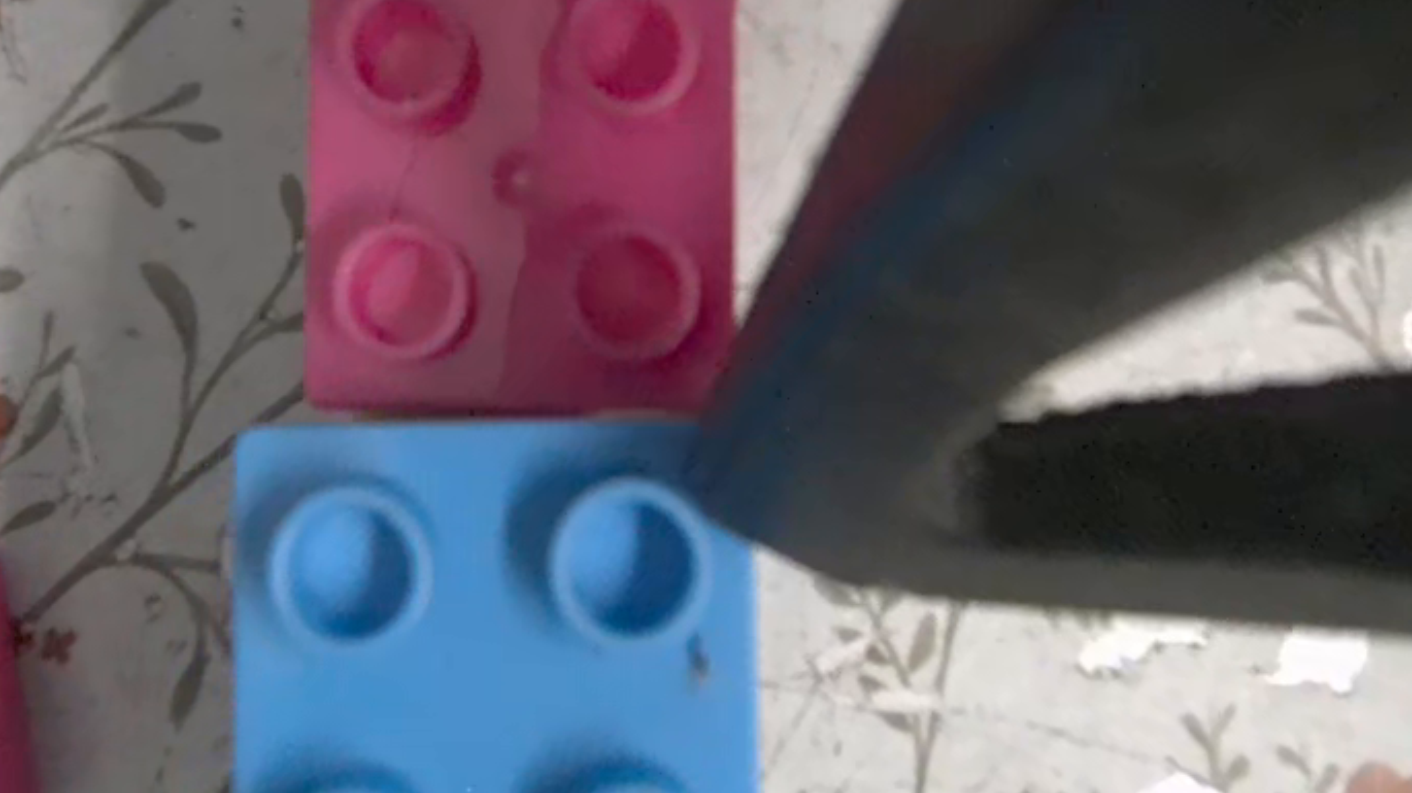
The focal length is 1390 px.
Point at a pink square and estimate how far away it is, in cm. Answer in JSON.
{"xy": [518, 89], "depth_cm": 10.0}
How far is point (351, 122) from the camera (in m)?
0.10
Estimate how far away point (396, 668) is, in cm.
8.2
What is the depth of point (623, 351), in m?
0.10
